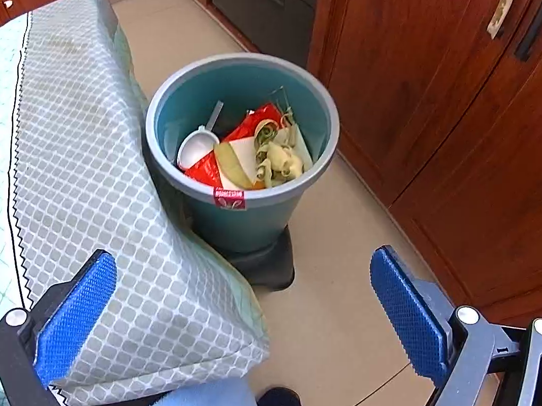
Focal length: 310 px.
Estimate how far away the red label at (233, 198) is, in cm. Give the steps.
True size ≈ 3.1 cm
Endpoints: (213, 197), (245, 200)
Apparent size = √((245 − 213)² + (200 − 197)²) = 32 px
Depth = focal length × true size ÷ apparent size = 310 × 3.1 ÷ 32 = 30.0 cm
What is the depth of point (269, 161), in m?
0.373
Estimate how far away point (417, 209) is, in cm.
57.3
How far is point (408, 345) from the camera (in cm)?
7.1
